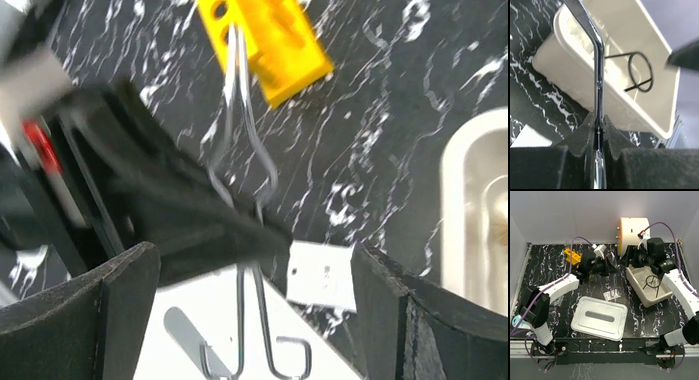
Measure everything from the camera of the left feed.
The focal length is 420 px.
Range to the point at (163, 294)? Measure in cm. The camera sees the point at (163, 294) at a depth of 48.5cm.
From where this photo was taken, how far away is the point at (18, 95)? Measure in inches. The estimated depth of the point at (18, 95) from the camera is 6.8in.
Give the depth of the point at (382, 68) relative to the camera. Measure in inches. From the lens, the point at (382, 68) is about 15.9in away.
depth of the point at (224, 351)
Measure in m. The distance between the lens and the point at (224, 351) is 0.431m.
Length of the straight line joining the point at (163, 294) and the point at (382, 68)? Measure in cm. The distance from the point at (163, 294) to the point at (382, 68) is 34.2cm.
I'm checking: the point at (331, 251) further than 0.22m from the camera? Yes
